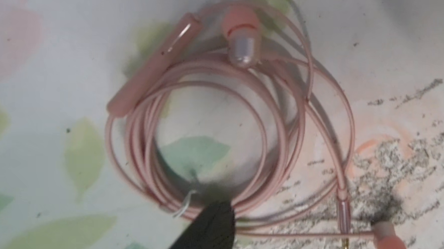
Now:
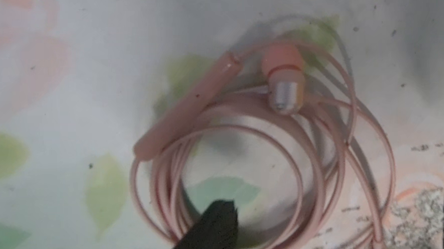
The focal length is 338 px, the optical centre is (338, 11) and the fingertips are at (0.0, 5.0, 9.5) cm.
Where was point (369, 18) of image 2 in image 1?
out of view
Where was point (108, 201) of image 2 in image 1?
[87, 163]
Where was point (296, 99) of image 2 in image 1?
[254, 52]
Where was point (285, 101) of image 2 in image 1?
[243, 54]
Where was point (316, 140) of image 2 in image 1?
[279, 97]
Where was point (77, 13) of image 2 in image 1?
out of view
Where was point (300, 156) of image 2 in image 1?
[265, 113]
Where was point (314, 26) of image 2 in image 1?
out of view
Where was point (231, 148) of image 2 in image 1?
[199, 108]
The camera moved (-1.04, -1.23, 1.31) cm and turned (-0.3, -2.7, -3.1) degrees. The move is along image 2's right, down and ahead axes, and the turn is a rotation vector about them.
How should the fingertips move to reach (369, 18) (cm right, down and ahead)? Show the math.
Same point in image 1: out of view, so can't triangulate
Depth: about 11.0 cm
Right of the camera = (x - centre x) * depth / focal length = (369 - 338) * 11.0 / 338 = 1.0 cm
Down from the camera = (y - centre y) * depth / focal length = (18 - 11) * 11.0 / 338 = 0.2 cm
From the fingertips = (right, down, depth) - fingertips = (1.0, 0.2, 11.0) - (0.0, 5.0, 9.5) = (1.0, -4.8, 1.5) cm
Would closing now pinch that exact spot? no
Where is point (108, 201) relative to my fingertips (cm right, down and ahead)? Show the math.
Same point in image 1: (87, 163)
Lens distortion: small
Corrected for the turn = (87, 163) rotated by (0.3, 2.7, 3.1) degrees = (104, 143)
Parallax in y = 143 - 201 = -58 px
Pixels from centre = 143 - 11 = 132 px
Depth = (focal length * move down - pixels from centre * move ahead) / parallax = (338 * (-1.23) - 132 * 1.31) / (-58) = (-415.74 - 172.92) / (-58) = -588.66 / (-58) = 10.1 cm
Right of the camera: about -6.8 cm
Down from the camera: about 5.2 cm
From the fingertips = (right, down, depth) - fingertips = (-6.8, 5.2, 10.1) - (0.0, 5.0, 9.5) = (-6.8, 0.2, 0.6) cm
Would closing now pinch that exact spot? no
